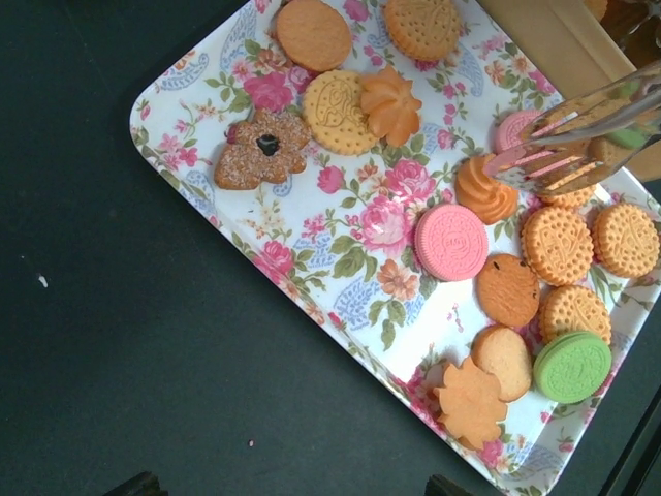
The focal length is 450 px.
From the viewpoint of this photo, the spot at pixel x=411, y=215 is 25.8 centimeters away.
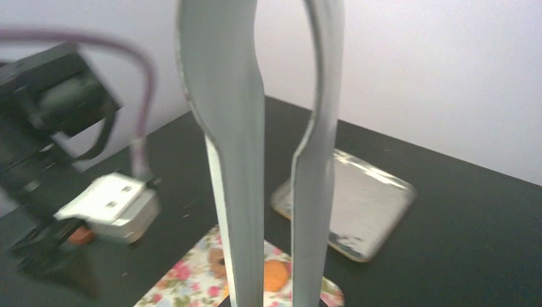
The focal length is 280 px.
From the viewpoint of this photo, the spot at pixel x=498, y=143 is 48.6 centimeters away.
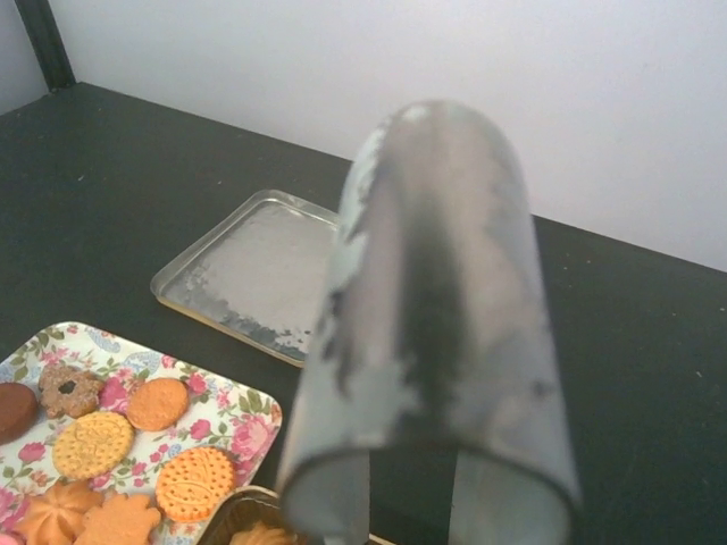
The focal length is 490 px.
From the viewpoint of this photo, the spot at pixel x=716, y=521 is 33.0 centimeters away.
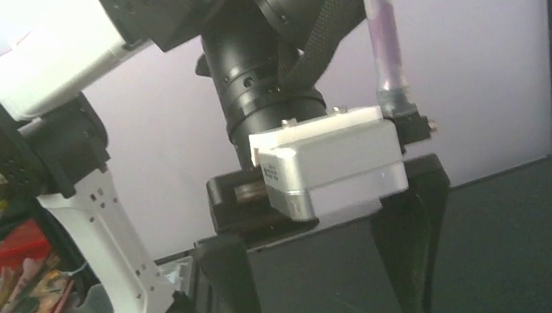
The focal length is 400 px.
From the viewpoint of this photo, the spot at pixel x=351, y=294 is 61.5 centimeters away.
